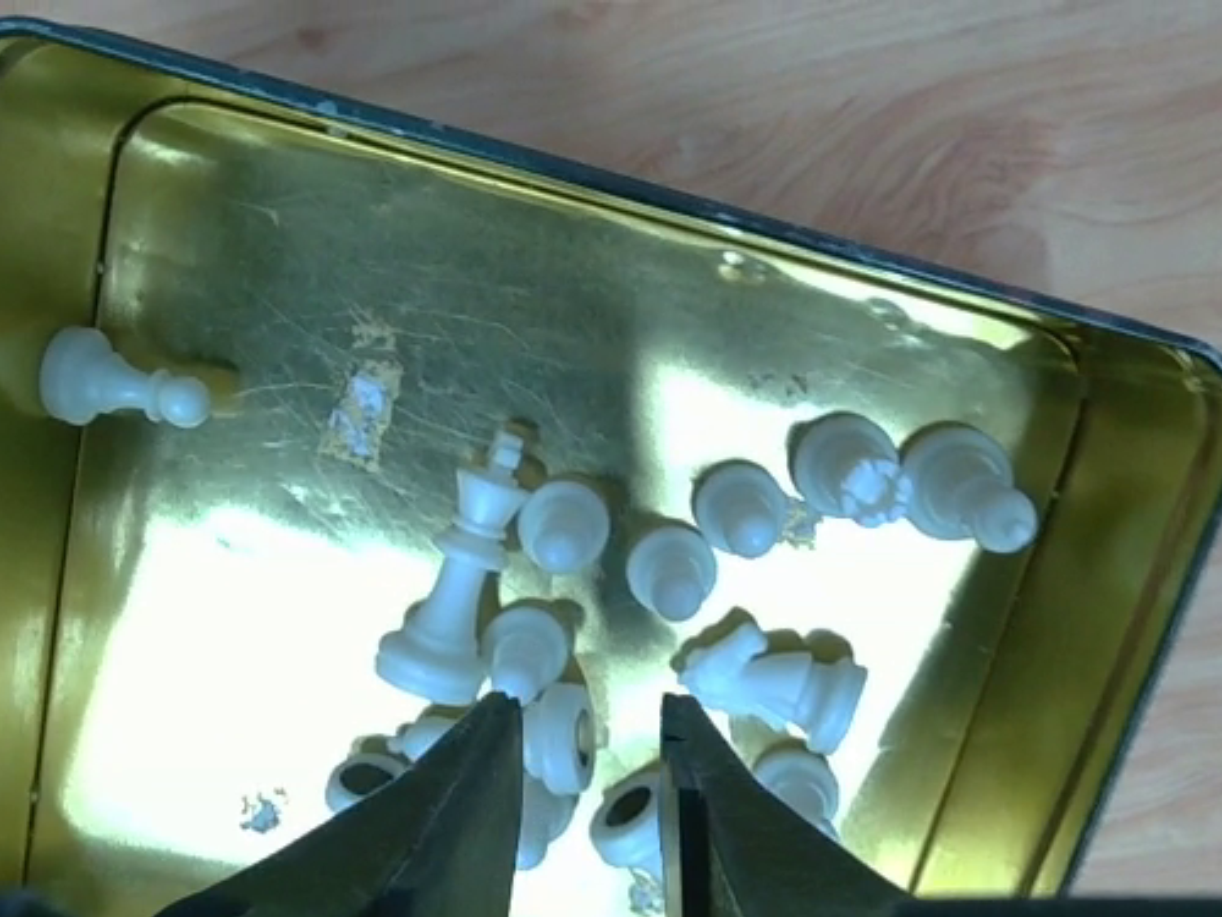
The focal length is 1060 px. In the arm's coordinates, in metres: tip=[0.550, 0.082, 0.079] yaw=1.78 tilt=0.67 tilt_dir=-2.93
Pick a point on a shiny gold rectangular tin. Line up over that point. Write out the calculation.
Shiny gold rectangular tin: at (155, 580)
Where the gripper would land: (600, 642)
Gap right in the picture ~ -0.080 m
Gap up in the picture ~ 0.011 m
Picture right, in the arm's axes = (cos(yaw), sin(yaw)) = (cos(1.78), sin(1.78)) = (-0.208, 0.978)
Picture up, in the arm's axes = (-sin(yaw), cos(yaw)) = (-0.978, -0.208)
Move = gap right * picture right + gap up * picture up = -0.080 * (-0.208, 0.978) + 0.011 * (-0.978, -0.208) = (0.006, -0.081) m
Target = tip + move = (0.550, 0.082) + (0.006, -0.081) = (0.556, 0.001) m
Length of the move = sqrt(0.006**2 + (-0.081)**2) = 0.081 m
Already lined up (within 0.02 m)? 0.081 >= 0.02, so no
